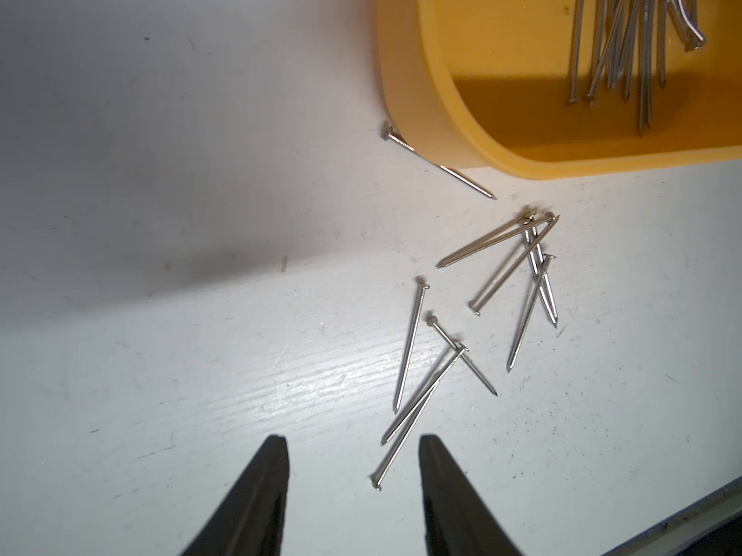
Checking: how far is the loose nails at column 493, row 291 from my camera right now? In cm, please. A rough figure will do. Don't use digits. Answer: nineteen centimetres
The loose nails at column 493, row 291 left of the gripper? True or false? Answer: false
